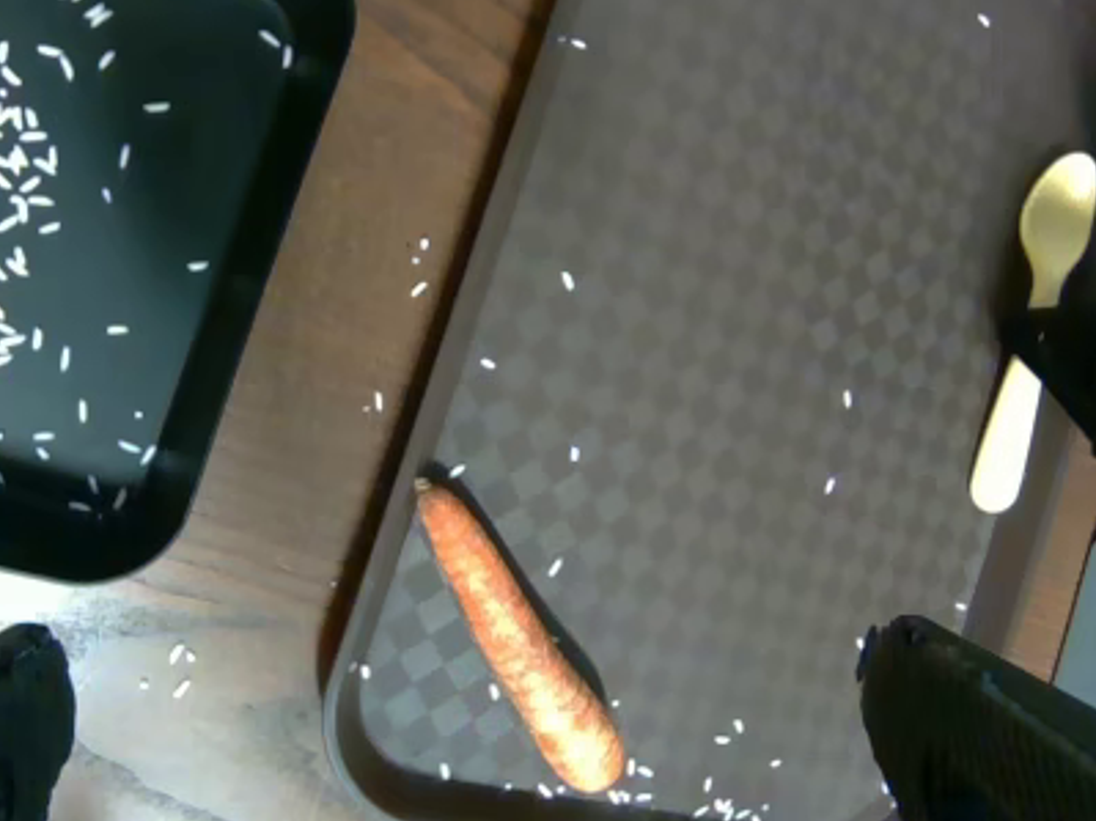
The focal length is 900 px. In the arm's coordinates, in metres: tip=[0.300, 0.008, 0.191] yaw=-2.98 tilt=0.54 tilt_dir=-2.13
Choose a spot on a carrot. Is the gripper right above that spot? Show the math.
Carrot: pixel (553, 698)
Where the gripper would land: (221, 423)
Offset right in the picture ≈ 0.104 m
Offset up in the picture ≈ -0.094 m
Picture right, in the arm's axes = (cos(yaw), sin(yaw)) = (cos(-2.98), sin(-2.98)) = (-0.987, -0.161)
Picture up, in the arm's axes = (-sin(yaw), cos(yaw)) = (0.161, -0.987)
Move = offset right × picture right + offset up × picture up = 0.104 × (-0.987, -0.161) + (-0.094) × (0.161, -0.987) = (-0.118, 0.076) m
Goal = tip + move = (0.300, 0.008) + (-0.118, 0.076) = (0.182, 0.084) m
Length of the move = √((-0.118)² + 0.076²) = 0.140 m
Lined up (within 0.02 m)? 0.140 ≥ 0.02, so no
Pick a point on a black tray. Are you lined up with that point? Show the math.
Black tray: pixel (841, 45)
Where the gripper would land: (221, 423)
Offset right in the picture ≈ 0.237 m
Offset up in the picture ≈ 0.142 m
Picture right, in the arm's axes = (cos(yaw), sin(yaw)) = (cos(-2.98), sin(-2.98)) = (-0.987, -0.161)
Picture up, in the arm's axes = (-sin(yaw), cos(yaw)) = (0.161, -0.987)
Move = offset right × picture right + offset up × picture up = 0.237 × (-0.987, -0.161) + 0.142 × (0.161, -0.987) = (-0.211, -0.178) m
Goal = tip + move = (0.300, 0.008) + (-0.211, -0.178) = (0.089, -0.170) m
Length of the move = √((-0.211)² + (-0.178)²) = 0.276 m
Lined up (within 0.02 m)? 0.276 ≥ 0.02, so no
